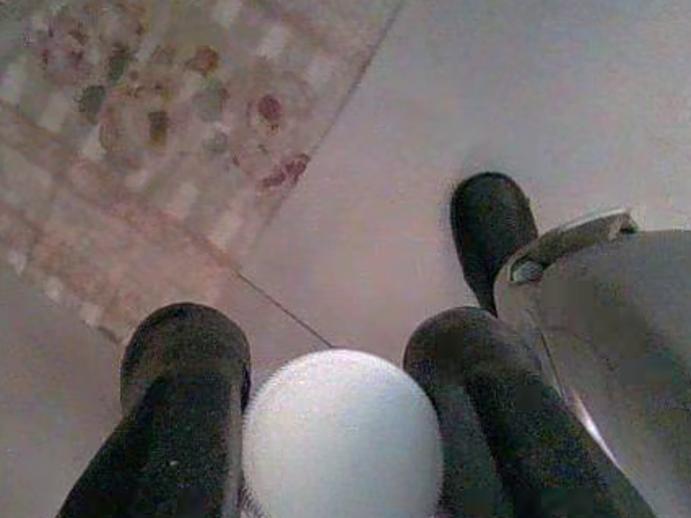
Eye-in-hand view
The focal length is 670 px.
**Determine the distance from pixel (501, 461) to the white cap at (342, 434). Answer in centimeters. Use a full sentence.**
The distance separating pixel (501, 461) and the white cap at (342, 434) is roughly 1.9 cm.

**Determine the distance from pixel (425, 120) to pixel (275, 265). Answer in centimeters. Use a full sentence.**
The distance separating pixel (425, 120) and pixel (275, 265) is roughly 19.5 cm.

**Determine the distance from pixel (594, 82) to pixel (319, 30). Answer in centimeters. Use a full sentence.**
The distance separating pixel (594, 82) and pixel (319, 30) is roughly 24.0 cm.

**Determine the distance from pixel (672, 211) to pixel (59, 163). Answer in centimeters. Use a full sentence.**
The distance separating pixel (672, 211) and pixel (59, 163) is roughly 57.9 cm.

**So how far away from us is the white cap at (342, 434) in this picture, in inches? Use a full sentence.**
The range from the camera to the white cap at (342, 434) is 3.1 in.

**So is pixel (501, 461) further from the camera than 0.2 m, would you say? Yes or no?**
No

